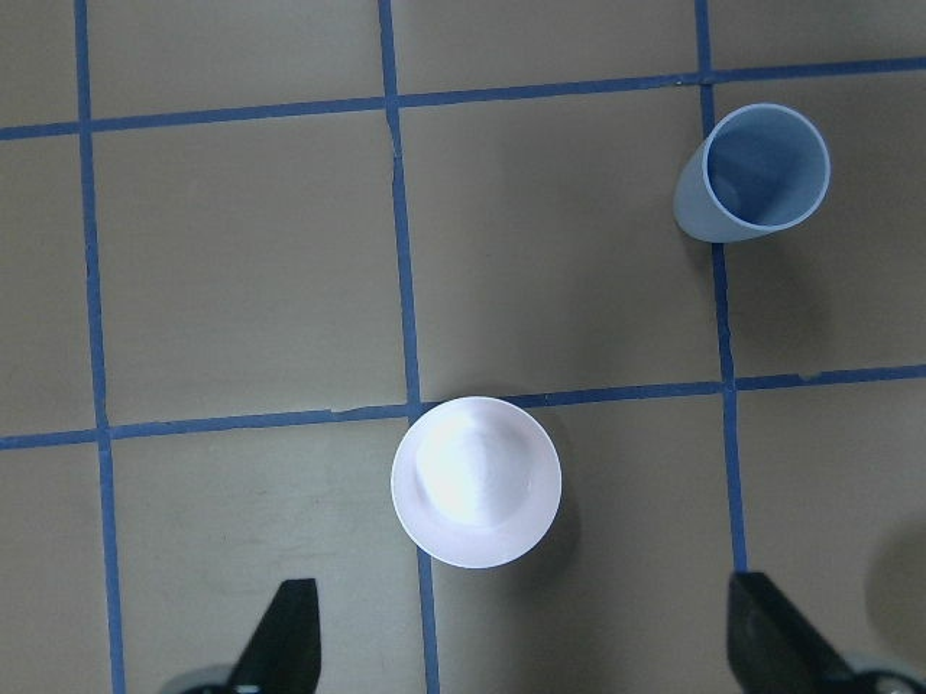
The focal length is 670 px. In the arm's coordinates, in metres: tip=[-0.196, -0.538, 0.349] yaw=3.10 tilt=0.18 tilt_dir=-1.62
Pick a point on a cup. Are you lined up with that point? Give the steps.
Cup: at (757, 177)
Spot straight below the gripper: (487, 456)
Gap right in the picture ≈ 0.195 m
Gap up in the picture ≈ 0.197 m
Picture right, in the arm's axes = (cos(yaw), sin(yaw)) = (cos(3.10), sin(3.10)) = (-0.999, 0.042)
Picture up, in the arm's axes = (-sin(yaw), cos(yaw)) = (-0.042, -0.999)
Move = gap right × picture right + gap up × picture up = 0.195 × (-0.999, 0.042) + 0.197 × (-0.042, -0.999) = (-0.203, -0.189) m
Goal = tip + move = (-0.196, -0.538) + (-0.203, -0.189) = (-0.399, -0.727) m
Distance to move = √((-0.203)² + (-0.189)²) = 0.277 m
Lined up (within 0.02 m)? 0.277 ≥ 0.02, so no
